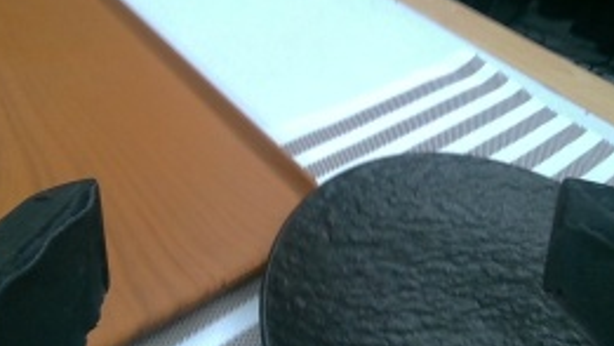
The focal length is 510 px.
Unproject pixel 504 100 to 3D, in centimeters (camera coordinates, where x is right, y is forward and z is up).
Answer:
(14.7, 38.9, 5.4)

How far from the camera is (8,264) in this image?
2.48 inches

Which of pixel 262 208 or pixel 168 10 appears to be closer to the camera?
pixel 262 208

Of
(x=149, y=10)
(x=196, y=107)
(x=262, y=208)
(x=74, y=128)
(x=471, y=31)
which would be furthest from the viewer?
(x=471, y=31)

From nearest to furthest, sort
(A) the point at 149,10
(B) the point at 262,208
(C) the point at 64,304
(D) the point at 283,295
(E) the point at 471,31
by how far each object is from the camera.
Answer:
(C) the point at 64,304 < (D) the point at 283,295 < (B) the point at 262,208 < (A) the point at 149,10 < (E) the point at 471,31

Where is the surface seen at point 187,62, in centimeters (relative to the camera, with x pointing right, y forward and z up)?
(-8.4, 35.2, 7.7)

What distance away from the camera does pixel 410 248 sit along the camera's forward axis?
0.258m

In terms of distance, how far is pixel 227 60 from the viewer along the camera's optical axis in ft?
1.267

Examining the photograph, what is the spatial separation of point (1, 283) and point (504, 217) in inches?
10.27

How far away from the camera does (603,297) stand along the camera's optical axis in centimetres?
8.1

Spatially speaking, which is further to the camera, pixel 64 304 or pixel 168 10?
pixel 168 10

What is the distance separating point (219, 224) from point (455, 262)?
0.393 feet

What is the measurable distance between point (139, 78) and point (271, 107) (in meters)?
0.095

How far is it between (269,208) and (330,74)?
150 mm

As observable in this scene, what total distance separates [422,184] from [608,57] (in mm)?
1752

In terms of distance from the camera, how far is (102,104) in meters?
0.326

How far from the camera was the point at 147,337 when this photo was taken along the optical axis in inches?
8.57

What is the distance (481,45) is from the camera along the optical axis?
474 mm

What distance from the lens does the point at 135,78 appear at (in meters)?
0.350

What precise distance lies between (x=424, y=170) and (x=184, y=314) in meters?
0.150

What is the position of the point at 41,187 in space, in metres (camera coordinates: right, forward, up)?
(-0.144, 0.268, -0.008)

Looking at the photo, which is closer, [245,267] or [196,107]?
[245,267]

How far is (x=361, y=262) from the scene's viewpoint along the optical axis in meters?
0.246
